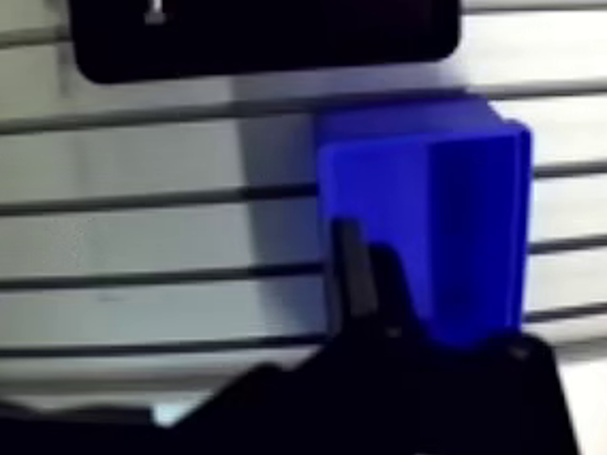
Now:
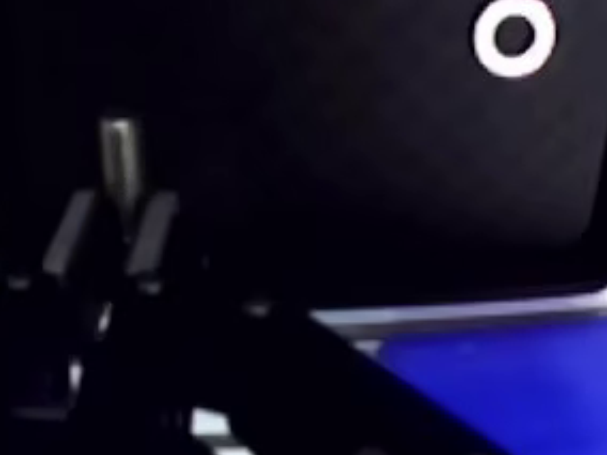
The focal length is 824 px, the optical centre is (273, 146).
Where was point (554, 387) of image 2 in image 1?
[418, 114]
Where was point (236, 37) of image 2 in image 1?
out of view
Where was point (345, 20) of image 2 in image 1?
out of view
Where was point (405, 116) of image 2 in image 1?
out of view
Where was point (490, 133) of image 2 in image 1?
out of view
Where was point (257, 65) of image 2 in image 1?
out of view
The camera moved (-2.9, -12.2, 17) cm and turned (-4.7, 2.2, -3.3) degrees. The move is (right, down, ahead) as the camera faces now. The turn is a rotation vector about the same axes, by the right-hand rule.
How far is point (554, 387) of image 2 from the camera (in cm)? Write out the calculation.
Match in image 1: (418, 114)
Lens distortion: too large to triangulate
Depth ≈ 24.0 cm
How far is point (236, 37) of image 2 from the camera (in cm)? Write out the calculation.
Match in image 1: out of view, so can't triangulate
Depth ≈ 22.1 cm
